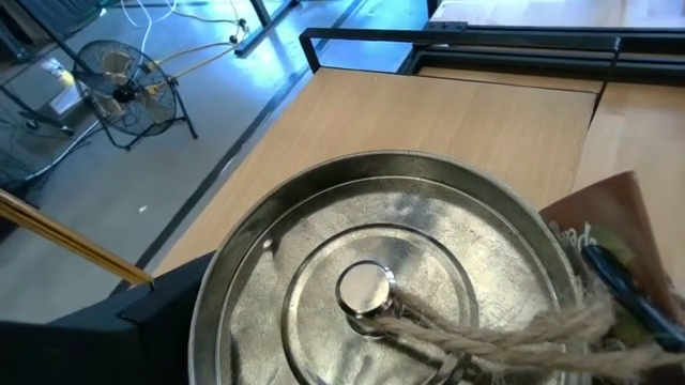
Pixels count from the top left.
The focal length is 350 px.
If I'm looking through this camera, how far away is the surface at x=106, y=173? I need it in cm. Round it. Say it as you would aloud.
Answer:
Two hundred nine centimetres
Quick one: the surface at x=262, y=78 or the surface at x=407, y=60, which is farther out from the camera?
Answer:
The surface at x=262, y=78
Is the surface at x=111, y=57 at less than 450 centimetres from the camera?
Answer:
Yes
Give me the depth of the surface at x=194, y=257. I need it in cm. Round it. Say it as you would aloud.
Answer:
Twenty centimetres
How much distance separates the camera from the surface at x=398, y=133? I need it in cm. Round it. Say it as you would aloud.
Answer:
Twenty-two centimetres
